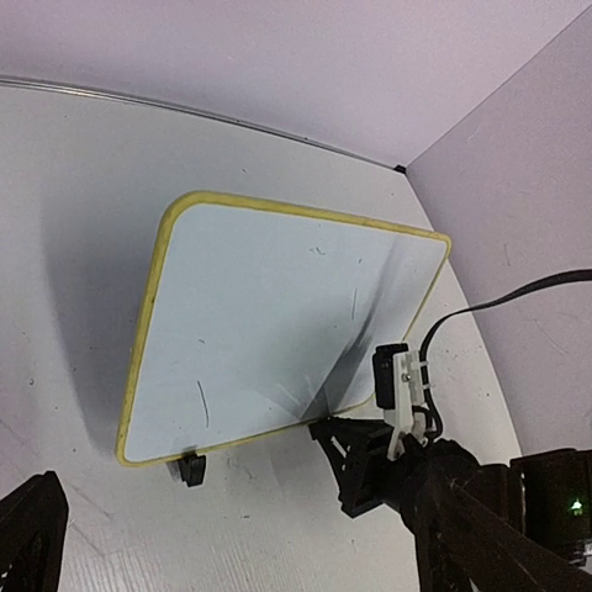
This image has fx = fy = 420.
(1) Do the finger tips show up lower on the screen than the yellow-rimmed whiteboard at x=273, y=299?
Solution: yes
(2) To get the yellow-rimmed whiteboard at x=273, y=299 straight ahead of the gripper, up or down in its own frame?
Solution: down
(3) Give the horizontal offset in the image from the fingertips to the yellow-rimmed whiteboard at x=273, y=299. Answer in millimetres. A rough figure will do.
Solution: right: 19 mm
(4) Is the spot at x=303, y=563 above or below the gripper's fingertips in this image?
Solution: below
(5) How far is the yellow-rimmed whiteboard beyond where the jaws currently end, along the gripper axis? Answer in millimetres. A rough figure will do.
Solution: 183 mm
